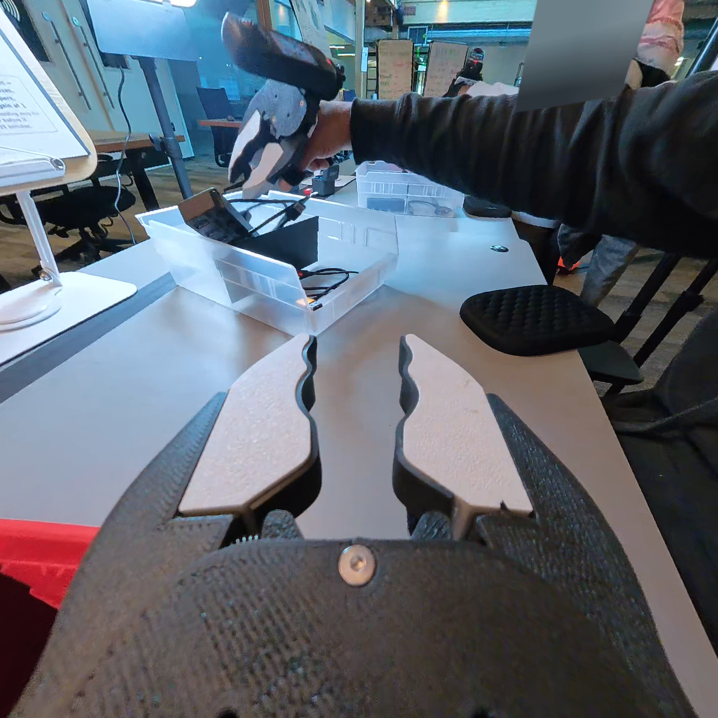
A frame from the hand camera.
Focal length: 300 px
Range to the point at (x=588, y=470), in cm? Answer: 24.3 cm
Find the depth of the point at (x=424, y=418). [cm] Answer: 8.4 cm
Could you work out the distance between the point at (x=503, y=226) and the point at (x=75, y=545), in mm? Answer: 867 mm
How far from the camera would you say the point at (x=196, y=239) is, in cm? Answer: 35.0 cm
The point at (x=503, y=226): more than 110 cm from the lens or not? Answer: No
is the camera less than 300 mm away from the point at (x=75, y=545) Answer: Yes
